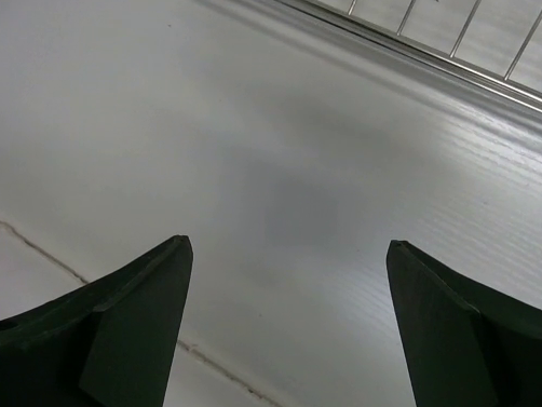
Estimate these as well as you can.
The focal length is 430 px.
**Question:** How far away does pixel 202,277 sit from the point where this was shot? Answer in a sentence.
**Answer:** Pixel 202,277 appears at a camera distance of 31.7 centimeters.

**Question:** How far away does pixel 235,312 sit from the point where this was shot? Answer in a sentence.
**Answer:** Pixel 235,312 appears at a camera distance of 31.3 centimeters.

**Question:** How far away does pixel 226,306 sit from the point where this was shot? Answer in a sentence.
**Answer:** Pixel 226,306 appears at a camera distance of 31.5 centimeters.

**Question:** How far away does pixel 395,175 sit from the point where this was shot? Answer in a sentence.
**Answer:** Pixel 395,175 appears at a camera distance of 25.8 centimeters.

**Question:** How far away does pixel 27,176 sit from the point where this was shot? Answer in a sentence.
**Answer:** Pixel 27,176 appears at a camera distance of 35.9 centimeters.

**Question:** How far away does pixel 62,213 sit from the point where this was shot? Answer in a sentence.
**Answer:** Pixel 62,213 appears at a camera distance of 35.2 centimeters.

